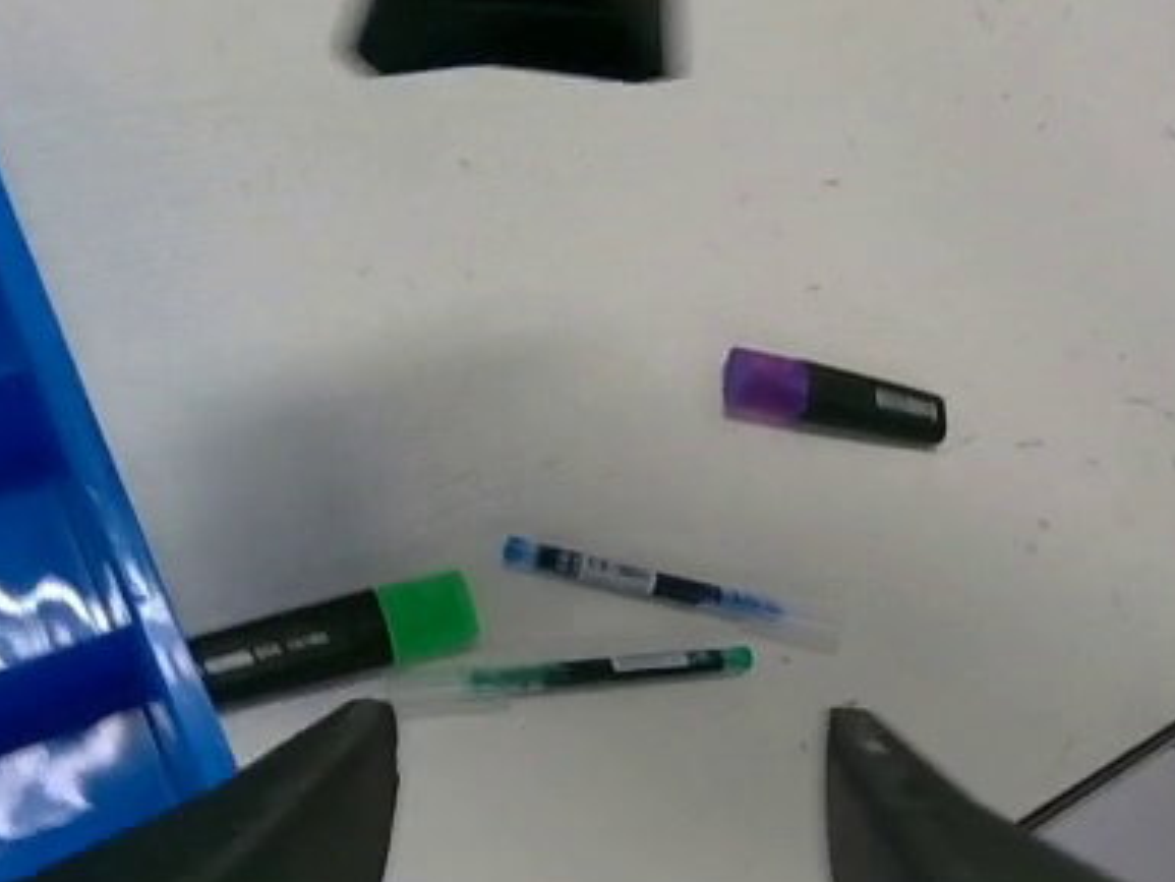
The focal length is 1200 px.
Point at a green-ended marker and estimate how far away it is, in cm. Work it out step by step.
Location: (416, 621)
Opposite edges: (328, 603), (345, 677)
Size in the image = √((345 - 328)² + (677 - 603)²) = 76 px
Actual size ≈ 2.6 cm
Distance from the camera = focal length × actual size / size in the image = 1200 × 2.6 / 76 = 41.1 cm
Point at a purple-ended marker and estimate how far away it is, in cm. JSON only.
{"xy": [770, 386], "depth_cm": 49.6}
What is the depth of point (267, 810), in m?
0.104
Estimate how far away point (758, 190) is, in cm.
54.7
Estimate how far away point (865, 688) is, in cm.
48.7
